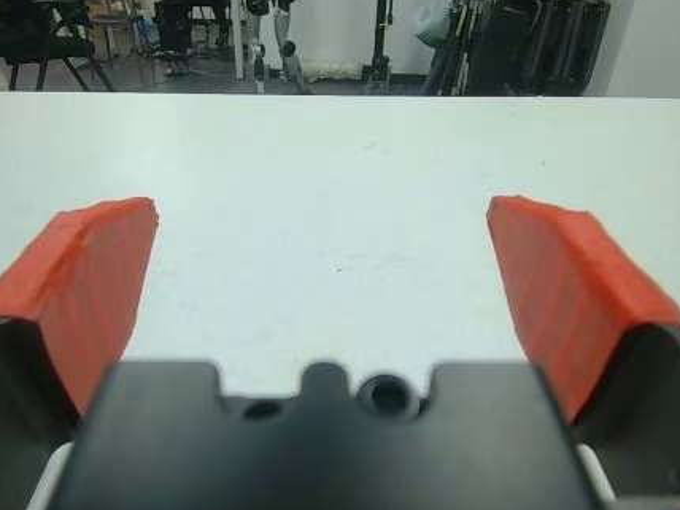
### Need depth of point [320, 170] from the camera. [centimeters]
41.3 centimeters

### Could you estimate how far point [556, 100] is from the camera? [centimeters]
61.3 centimeters

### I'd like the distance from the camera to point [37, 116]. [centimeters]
52.4 centimeters

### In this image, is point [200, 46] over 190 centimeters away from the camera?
Yes

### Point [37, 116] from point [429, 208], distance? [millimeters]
462 millimeters

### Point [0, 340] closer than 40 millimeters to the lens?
No

